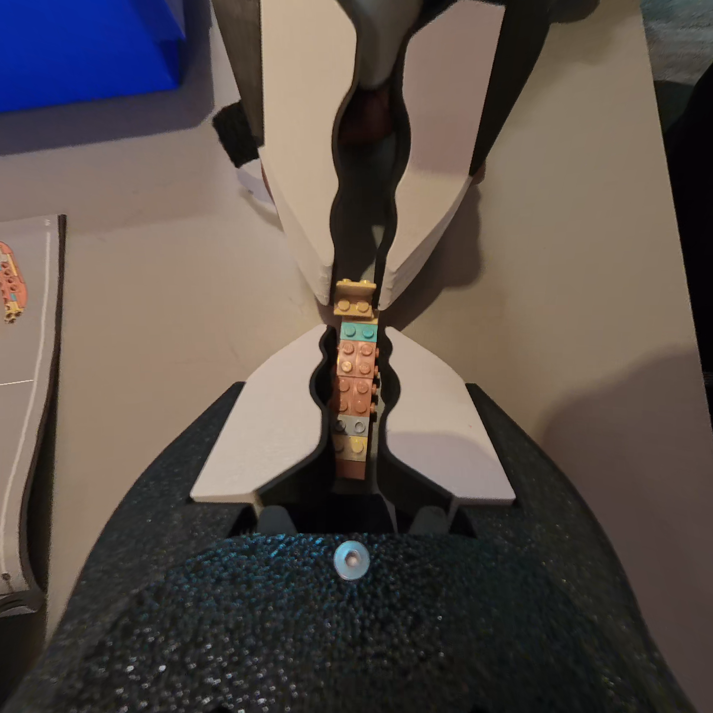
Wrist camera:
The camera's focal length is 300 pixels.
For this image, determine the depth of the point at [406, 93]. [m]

about 0.089 meters

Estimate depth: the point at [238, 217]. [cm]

about 16.7 centimeters

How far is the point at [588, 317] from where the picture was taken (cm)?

about 15.2 centimeters

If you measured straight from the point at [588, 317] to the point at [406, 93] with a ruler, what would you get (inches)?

about 5.3 inches

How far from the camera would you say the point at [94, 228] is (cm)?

about 16.7 centimeters

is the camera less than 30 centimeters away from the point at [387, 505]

yes

